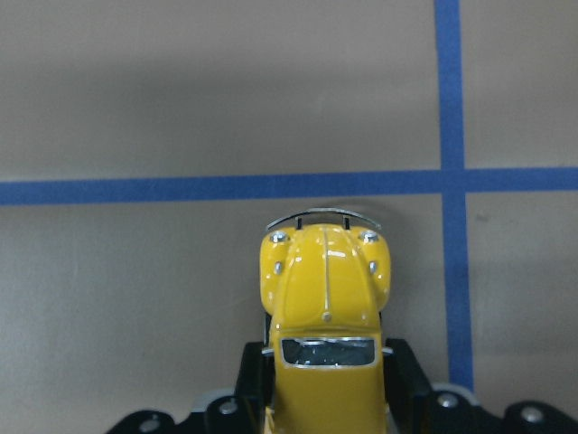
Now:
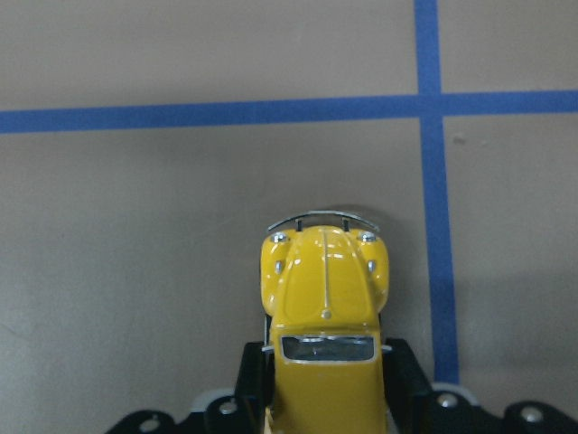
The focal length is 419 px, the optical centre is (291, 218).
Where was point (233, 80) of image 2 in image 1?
[251, 151]
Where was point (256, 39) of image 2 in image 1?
[274, 108]
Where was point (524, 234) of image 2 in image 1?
[543, 315]
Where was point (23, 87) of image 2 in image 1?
[32, 155]
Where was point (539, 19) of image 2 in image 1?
[566, 92]
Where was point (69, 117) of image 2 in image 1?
[80, 189]
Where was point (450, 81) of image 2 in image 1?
[473, 159]
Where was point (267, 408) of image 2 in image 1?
moved
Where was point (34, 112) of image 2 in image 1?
[44, 182]
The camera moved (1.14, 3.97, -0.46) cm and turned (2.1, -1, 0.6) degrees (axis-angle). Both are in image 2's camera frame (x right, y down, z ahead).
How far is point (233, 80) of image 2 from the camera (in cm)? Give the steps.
Same point in image 1: (251, 151)
Lens distortion: small
With the camera's turn undone = (251, 151) rotated by (-2.1, 1, -0.6) degrees = (258, 167)
Parallax in y = 167 - 80 = 87 px
Pixels from centre = 167 - 218 = -51 px
Depth = (focal length × move down - pixels from centre × move ahead) / parallax = (419 × 3.97 - (-51) × (-0.46)) / 87 = (1663.43 - 23.46) / 87 = 1639.97 / 87 = 18.9 cm
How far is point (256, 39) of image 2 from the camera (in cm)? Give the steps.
Same point in image 1: (274, 108)
Lens distortion: small
With the camera's turn undone = (274, 108) rotated by (-2.1, 1, -0.6) degrees = (280, 124)
Parallax in y = 124 - 39 = 85 px
Pixels from centre = 124 - 218 = -94 px
Depth = (focal length × move down - pixels from centre × move ahead) / parallax = (419 × 3.97 - (-94) × (-0.46)) / 85 = (1663.43 - 43.24) / 85 = 1620.19 / 85 = 19.1 cm
